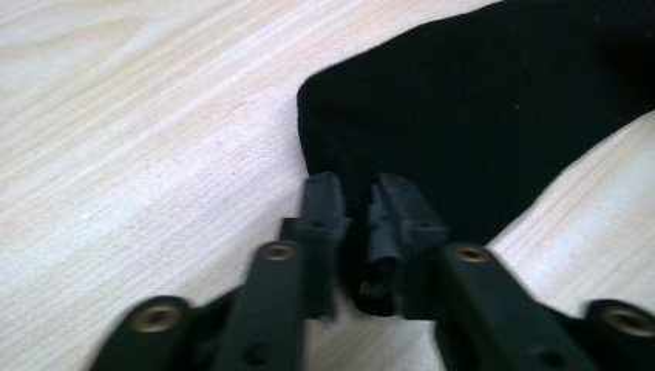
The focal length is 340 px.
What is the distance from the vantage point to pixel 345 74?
0.395 feet

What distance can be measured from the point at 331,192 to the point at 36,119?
0.383 ft

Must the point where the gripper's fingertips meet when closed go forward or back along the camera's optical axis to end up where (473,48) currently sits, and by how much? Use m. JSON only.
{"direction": "forward", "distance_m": 0.020}

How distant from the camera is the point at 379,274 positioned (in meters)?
0.087

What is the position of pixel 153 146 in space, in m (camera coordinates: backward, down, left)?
(-0.122, -0.014, 0.063)

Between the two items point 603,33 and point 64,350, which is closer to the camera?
point 64,350

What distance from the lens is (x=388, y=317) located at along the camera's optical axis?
0.345ft

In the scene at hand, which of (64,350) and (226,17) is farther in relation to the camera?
(226,17)

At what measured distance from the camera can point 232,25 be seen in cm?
14.3

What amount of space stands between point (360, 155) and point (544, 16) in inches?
4.40

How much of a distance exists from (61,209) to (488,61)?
16.5 cm

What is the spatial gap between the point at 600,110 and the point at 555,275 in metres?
0.065

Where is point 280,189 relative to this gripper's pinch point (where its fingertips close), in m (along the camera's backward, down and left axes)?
(-0.006, -0.006, 0.026)

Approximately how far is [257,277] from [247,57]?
10.5cm

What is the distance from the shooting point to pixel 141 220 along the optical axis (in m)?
0.112

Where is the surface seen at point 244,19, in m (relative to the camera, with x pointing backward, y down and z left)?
(-0.145, -0.072, 0.036)

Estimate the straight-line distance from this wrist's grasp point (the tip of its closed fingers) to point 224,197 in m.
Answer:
0.046

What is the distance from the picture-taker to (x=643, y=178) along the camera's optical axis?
0.131m

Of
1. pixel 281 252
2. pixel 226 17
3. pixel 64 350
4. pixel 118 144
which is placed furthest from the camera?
pixel 226 17

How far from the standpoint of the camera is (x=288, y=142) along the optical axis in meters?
0.124

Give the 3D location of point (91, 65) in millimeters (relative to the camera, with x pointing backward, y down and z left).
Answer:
(-132, -48, 93)

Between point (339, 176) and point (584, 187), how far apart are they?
10.0cm

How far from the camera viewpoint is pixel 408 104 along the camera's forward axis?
0.387 feet

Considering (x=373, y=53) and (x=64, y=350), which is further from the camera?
(x=373, y=53)

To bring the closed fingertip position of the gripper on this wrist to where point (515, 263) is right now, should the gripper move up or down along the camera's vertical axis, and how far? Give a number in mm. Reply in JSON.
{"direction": "down", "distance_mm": 19}

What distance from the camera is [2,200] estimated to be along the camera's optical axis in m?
0.112

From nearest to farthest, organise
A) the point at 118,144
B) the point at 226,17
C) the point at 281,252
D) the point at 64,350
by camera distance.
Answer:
the point at 281,252, the point at 64,350, the point at 118,144, the point at 226,17
